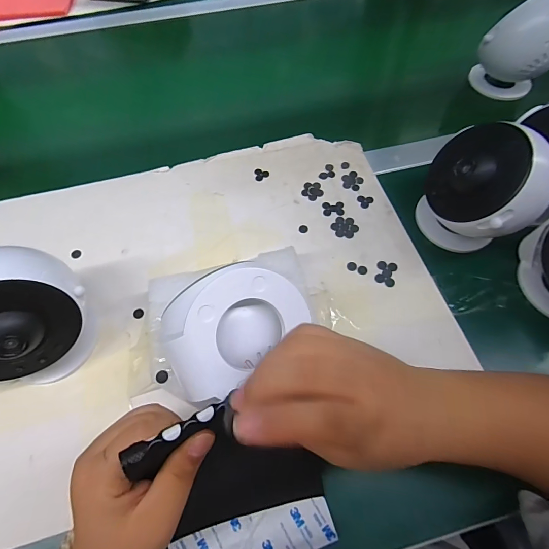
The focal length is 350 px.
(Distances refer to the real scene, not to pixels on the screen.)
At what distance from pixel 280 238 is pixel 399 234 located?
135mm

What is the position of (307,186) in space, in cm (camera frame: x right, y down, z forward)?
(4.1, -11.1, 42.8)

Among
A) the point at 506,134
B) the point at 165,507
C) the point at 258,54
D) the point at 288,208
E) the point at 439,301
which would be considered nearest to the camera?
the point at 165,507

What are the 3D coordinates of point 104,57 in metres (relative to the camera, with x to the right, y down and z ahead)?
(-0.543, -0.695, 1.059)

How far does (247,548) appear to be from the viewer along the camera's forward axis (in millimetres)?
279

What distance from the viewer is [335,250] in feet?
1.279

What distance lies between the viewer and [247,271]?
0.762 feet

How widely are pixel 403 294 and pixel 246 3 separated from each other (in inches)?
25.22

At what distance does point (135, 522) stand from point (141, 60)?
1297 millimetres

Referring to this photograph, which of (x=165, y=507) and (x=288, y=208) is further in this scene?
(x=288, y=208)

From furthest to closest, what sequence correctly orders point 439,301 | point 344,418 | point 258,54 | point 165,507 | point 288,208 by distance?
point 258,54
point 288,208
point 439,301
point 165,507
point 344,418

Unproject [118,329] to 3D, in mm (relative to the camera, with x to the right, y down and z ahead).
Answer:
(-155, 52, 351)

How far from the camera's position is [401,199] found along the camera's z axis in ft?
1.375

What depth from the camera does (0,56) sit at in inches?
35.37

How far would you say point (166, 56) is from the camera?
3.760 ft

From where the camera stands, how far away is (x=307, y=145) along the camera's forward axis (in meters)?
0.449

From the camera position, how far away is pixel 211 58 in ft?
3.970

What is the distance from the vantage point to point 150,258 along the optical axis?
38.5cm

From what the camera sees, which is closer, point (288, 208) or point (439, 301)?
point (439, 301)

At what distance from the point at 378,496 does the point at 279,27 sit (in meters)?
1.398

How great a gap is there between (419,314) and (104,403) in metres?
0.310

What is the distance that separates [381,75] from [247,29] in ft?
1.963

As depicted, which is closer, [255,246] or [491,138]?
[491,138]
